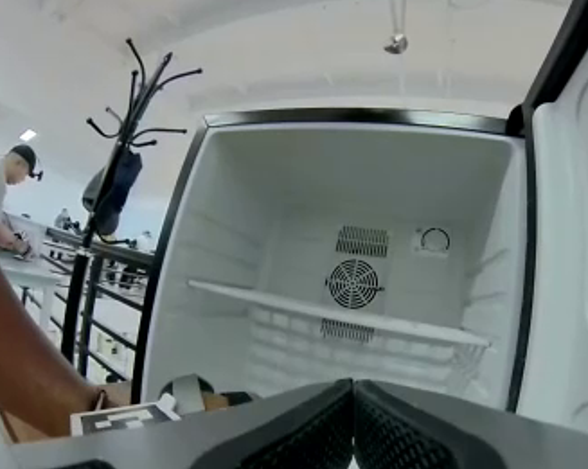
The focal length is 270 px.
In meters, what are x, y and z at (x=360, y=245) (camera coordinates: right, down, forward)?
(0.117, 0.019, 0.469)

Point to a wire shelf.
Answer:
(333, 313)

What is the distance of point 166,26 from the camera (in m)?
3.135

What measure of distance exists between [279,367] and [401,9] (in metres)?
3.081

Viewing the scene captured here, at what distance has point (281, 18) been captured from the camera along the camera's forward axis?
2.754m

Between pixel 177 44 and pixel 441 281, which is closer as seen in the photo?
pixel 441 281

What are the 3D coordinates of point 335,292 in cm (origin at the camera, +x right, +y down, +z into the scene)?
(7.2, 10.2, 47.0)

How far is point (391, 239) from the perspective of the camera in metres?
0.448

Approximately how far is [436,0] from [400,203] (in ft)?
9.960

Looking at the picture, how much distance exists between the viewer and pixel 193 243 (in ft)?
1.295

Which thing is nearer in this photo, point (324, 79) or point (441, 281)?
point (441, 281)

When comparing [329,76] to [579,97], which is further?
[329,76]

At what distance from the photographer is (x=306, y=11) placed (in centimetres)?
257.8

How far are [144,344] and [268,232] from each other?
11.50 inches

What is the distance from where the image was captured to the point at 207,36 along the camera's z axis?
126.51 inches

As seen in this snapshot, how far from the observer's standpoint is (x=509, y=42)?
1.985 meters

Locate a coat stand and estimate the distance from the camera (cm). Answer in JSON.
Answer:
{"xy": [133, 121], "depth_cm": 110.2}

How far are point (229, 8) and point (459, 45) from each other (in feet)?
8.909

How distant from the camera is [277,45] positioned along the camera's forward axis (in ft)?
10.267
